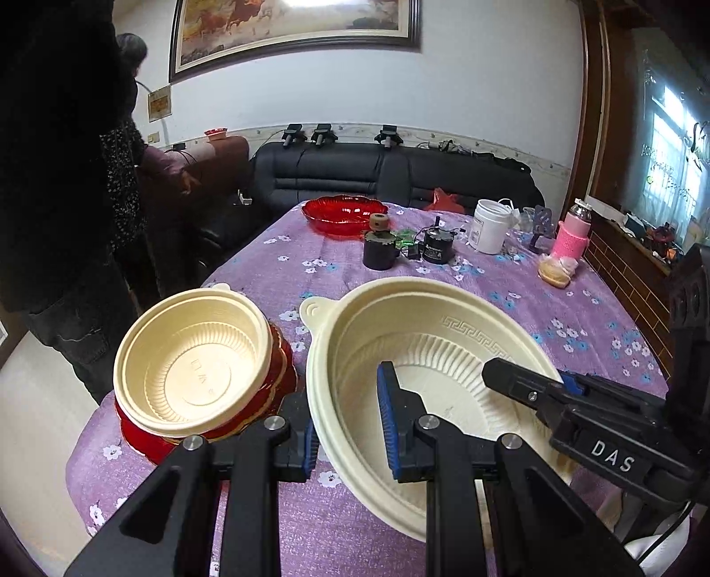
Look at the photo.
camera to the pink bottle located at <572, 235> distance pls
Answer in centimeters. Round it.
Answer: 45 cm
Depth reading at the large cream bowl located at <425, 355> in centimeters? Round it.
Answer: 16 cm
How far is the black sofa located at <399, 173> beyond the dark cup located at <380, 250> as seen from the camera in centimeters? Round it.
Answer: 93 cm
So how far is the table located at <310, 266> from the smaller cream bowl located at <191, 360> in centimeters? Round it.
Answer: 29 cm
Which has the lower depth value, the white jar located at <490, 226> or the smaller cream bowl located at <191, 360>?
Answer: The smaller cream bowl
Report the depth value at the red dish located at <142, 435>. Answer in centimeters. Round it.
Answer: 16 cm
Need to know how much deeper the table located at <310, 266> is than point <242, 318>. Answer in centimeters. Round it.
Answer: 25 cm
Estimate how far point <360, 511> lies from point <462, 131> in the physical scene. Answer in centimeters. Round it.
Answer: 186 cm
